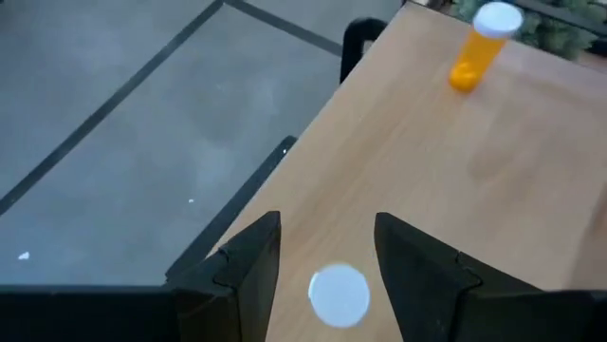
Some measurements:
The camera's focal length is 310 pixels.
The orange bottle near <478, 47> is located 18.6 cm from the end effector's fingertips.
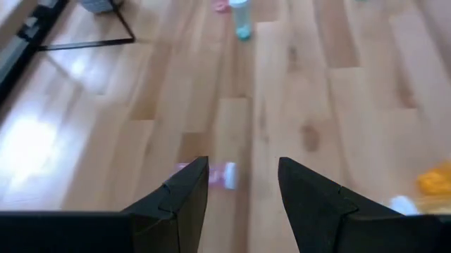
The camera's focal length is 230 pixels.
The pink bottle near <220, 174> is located 14.2 cm from the end effector's fingertips.
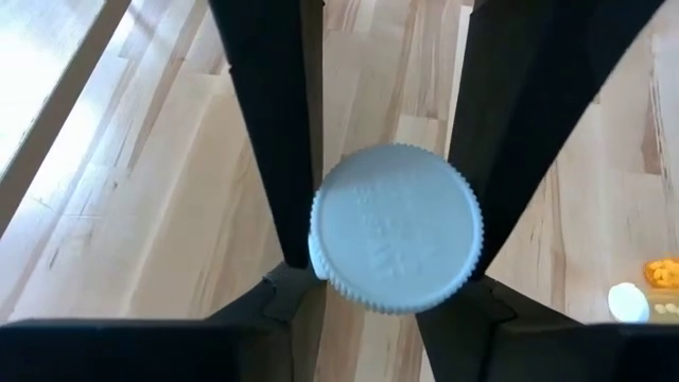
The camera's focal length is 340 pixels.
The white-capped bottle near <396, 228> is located 5.0 cm from the end effector's fingertips.
